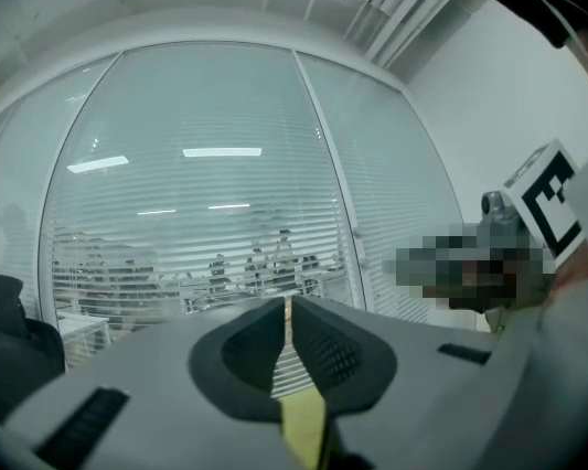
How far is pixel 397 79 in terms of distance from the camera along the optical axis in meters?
1.12

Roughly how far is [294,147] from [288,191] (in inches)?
7.06

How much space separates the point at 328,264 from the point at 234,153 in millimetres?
452

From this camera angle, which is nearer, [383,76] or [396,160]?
[396,160]

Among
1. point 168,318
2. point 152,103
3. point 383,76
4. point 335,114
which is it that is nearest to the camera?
point 168,318

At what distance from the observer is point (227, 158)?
1.491 ft

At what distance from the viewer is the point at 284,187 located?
499 millimetres

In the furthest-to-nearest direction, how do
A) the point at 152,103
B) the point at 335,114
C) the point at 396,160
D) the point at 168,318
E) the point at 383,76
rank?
the point at 383,76 > the point at 396,160 > the point at 335,114 > the point at 152,103 > the point at 168,318

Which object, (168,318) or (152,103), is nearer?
(168,318)

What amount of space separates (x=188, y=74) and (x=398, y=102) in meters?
1.45

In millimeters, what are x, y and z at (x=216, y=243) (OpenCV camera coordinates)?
(-201, 24, 411)

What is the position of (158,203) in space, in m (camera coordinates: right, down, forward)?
(-0.370, -0.079, 0.369)

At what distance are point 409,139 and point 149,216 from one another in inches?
53.36

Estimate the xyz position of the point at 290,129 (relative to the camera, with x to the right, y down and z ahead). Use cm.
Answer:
(-1.0, -39.3, 54.8)

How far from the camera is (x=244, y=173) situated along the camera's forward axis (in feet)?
1.52

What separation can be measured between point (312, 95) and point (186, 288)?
0.90 m

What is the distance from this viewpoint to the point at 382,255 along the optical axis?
57.1 cm

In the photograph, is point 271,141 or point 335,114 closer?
point 271,141

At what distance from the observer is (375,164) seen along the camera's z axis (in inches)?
25.95

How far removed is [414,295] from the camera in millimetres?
595

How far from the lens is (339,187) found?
1.840 ft

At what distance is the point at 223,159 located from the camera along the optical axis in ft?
1.47

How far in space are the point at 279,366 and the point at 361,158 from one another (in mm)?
799
